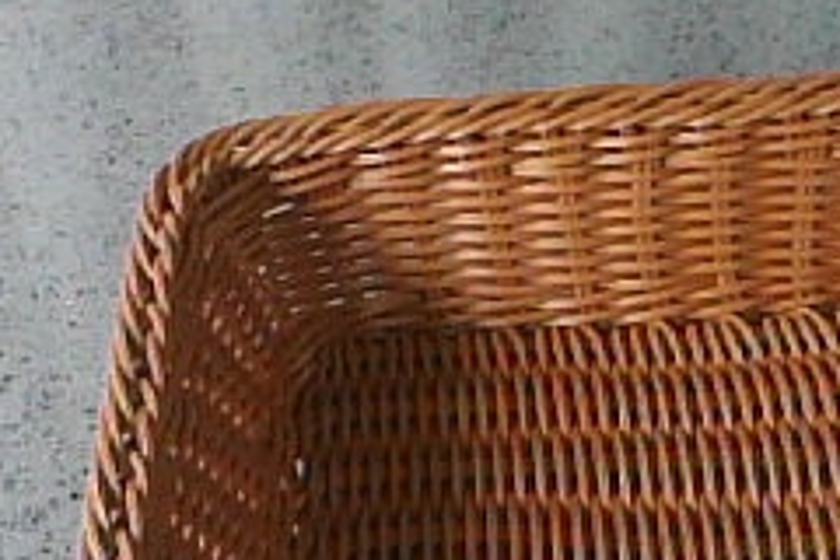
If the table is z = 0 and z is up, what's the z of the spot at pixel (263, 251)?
About 4.1 cm.
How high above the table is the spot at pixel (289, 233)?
About 4.3 cm.
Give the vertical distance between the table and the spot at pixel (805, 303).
About 1.7 cm.
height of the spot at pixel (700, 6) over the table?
About 0.0 cm.
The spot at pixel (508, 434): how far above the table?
About 1.5 cm.
